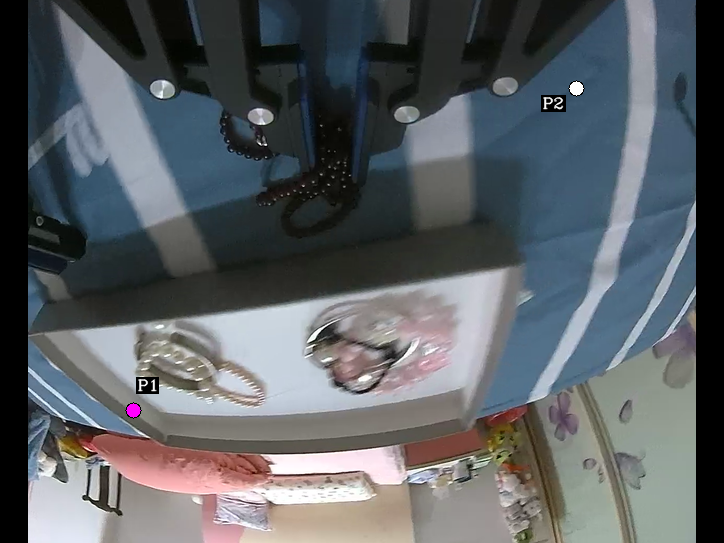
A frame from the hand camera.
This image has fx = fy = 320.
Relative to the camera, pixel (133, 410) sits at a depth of 24.2 cm.
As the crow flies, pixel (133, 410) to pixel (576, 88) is 42.2 cm.
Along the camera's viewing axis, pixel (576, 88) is 10.5 cm out.
